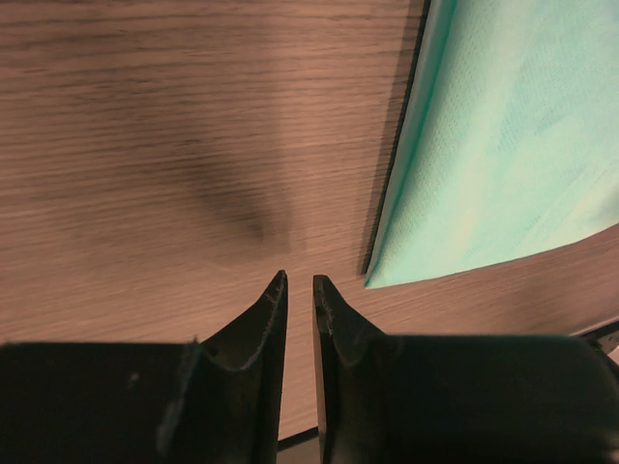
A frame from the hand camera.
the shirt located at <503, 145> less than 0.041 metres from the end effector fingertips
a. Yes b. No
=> b
